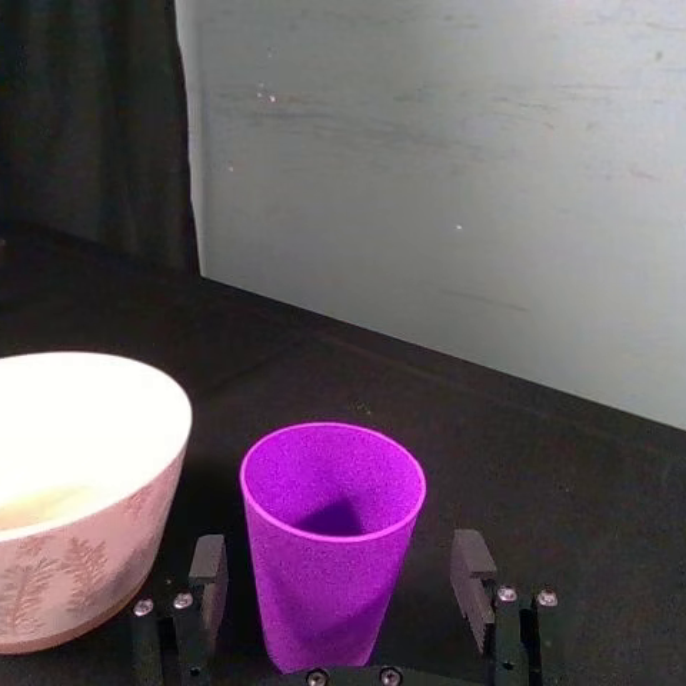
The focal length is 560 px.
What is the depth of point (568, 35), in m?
0.609
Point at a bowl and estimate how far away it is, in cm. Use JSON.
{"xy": [10, 482], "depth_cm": 27.6}
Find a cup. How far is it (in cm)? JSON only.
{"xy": [335, 492], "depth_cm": 23.0}
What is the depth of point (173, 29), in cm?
88.5
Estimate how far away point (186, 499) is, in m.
0.302
